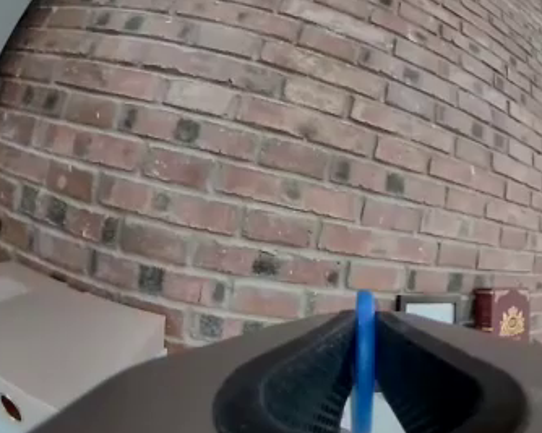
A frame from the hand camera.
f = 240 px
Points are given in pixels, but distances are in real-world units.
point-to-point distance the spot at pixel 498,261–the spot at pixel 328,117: 20.4 inches
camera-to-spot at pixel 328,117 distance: 15.7 inches
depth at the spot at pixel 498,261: 16.0 inches
